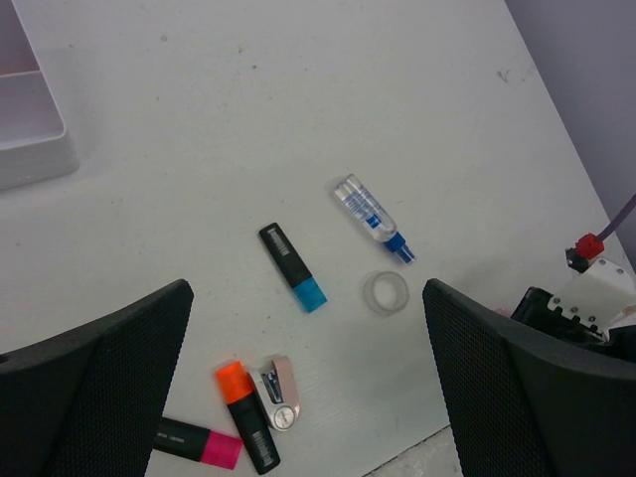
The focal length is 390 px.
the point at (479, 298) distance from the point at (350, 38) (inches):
16.2
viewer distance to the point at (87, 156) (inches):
15.4
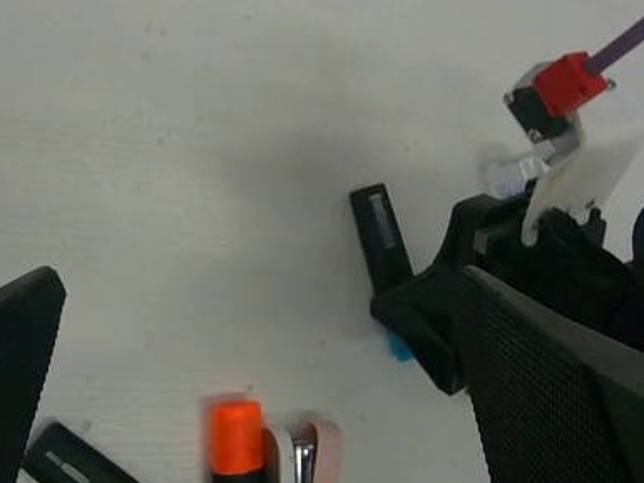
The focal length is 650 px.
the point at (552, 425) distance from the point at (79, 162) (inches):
10.6
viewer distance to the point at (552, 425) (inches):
3.9
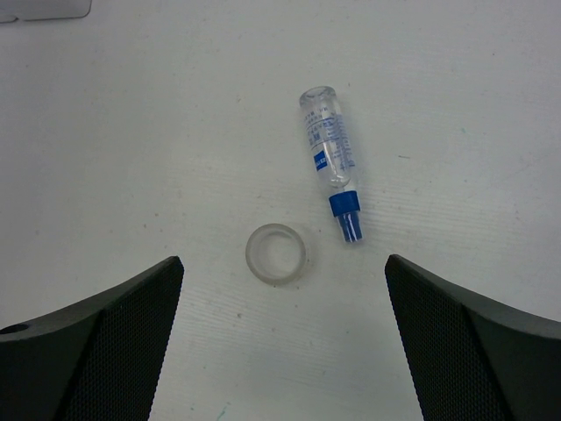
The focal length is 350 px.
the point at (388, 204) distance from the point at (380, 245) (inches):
1.3
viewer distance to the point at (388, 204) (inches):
11.3
